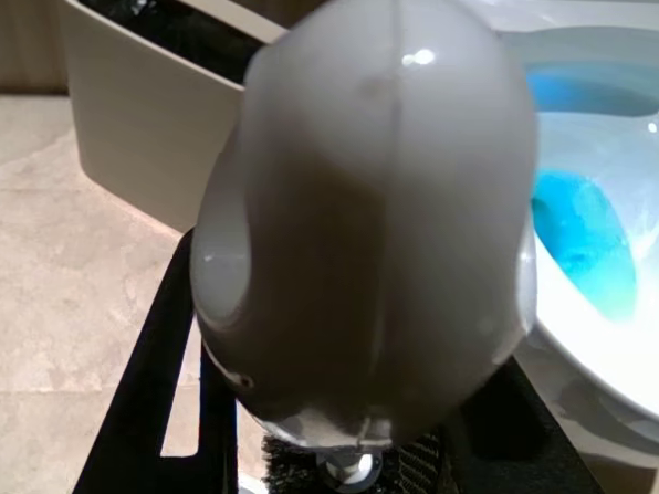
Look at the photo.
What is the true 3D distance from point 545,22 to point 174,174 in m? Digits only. 0.458
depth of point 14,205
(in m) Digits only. 0.961
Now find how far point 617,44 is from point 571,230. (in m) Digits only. 0.204
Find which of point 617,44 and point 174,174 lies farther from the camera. point 174,174
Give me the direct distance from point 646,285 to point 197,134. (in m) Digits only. 0.496
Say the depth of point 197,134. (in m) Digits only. 0.811
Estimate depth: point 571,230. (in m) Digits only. 0.824
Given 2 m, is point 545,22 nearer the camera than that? Yes
